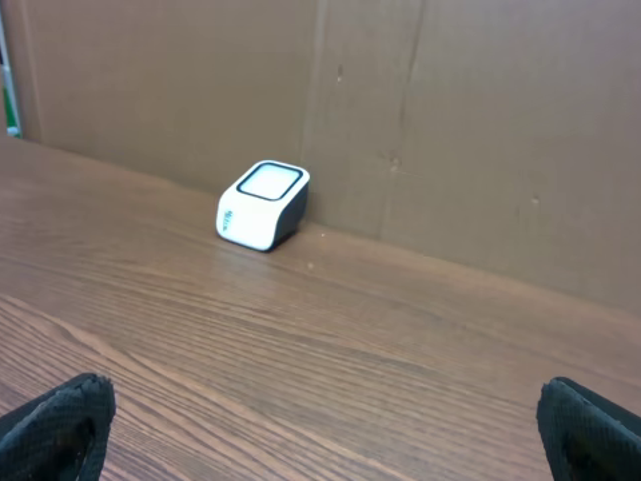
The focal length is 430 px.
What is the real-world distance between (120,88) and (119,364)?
62.1cm

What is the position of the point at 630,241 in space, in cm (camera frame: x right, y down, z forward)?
(38.5, 0.1, 52.1)

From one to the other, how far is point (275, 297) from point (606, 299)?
433 millimetres

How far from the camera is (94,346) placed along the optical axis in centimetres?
37.7

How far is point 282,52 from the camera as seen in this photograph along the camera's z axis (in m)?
0.637

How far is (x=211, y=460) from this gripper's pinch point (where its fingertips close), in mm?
240

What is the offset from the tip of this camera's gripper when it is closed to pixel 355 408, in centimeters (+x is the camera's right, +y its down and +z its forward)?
(2.6, 10.1, 25.4)

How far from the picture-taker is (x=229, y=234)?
586mm

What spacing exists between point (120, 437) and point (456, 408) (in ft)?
0.850

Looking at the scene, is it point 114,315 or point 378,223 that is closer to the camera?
point 114,315

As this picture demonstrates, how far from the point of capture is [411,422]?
1.119ft

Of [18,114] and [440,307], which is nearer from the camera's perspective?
[440,307]

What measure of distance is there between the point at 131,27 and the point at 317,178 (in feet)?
1.391

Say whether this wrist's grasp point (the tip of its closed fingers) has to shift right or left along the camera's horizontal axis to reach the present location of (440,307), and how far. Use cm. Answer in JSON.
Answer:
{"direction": "right", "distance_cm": 13.9}

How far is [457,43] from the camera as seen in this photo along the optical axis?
533 mm

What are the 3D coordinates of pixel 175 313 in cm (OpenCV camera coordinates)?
(-14.3, 7.2, 43.4)

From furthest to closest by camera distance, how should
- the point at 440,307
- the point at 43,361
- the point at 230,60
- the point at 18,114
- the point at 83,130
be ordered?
1. the point at 18,114
2. the point at 83,130
3. the point at 230,60
4. the point at 440,307
5. the point at 43,361

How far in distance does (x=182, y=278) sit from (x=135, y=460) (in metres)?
0.236

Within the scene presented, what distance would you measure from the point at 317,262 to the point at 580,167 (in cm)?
34.8

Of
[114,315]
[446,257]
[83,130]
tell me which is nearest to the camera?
[114,315]

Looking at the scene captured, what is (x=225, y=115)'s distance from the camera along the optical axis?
2.354 feet

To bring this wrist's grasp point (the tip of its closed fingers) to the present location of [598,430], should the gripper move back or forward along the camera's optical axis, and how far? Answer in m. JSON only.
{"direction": "back", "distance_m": 0.020}

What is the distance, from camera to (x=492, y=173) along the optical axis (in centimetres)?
56.5

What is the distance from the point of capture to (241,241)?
58.1cm

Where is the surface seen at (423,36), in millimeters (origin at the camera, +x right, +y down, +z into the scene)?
(133, -260, 547)

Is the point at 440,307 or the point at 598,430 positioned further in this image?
the point at 440,307

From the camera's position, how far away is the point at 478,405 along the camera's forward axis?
0.367m
